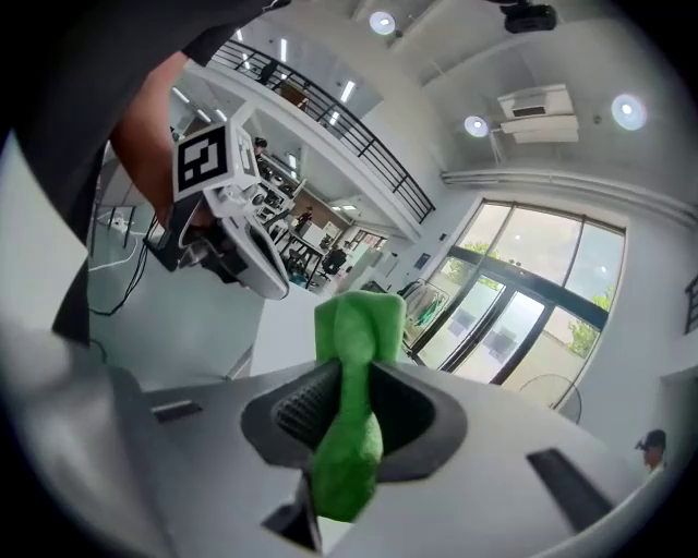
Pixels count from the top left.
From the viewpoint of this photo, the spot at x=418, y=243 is 434 cm away.
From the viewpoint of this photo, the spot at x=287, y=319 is 49 cm away.
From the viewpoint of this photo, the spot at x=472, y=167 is 358 cm away.
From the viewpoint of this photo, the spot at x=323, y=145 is 294 cm away.
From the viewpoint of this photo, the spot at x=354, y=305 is 12 cm away.
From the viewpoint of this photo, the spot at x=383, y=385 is 9 cm away.
